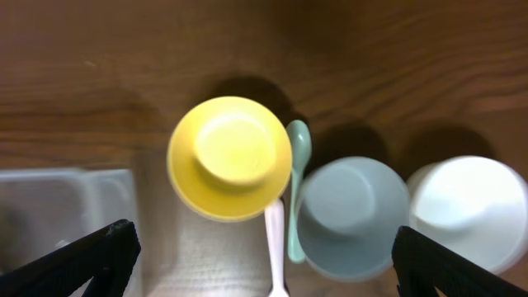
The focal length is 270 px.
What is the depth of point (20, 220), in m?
0.297
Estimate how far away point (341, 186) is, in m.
0.298
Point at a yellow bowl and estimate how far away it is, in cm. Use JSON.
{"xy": [229, 148], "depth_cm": 29.9}
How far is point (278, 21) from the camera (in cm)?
29.5
